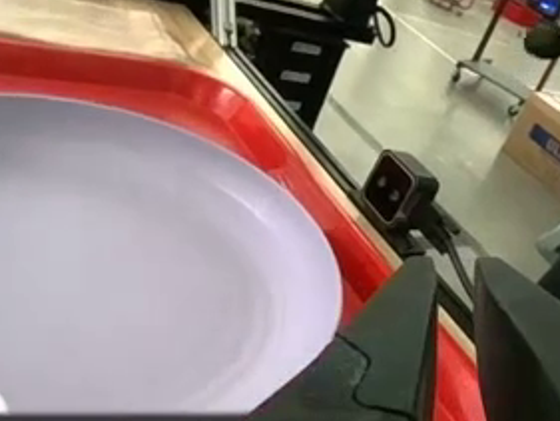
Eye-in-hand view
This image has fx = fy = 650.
Relative to the camera, the point at (491,94) sits at a depth of 389 cm.
The point at (122,32) sits 66 cm from the camera.
From the point at (373,246) to the point at (359,118) it is 246 cm.
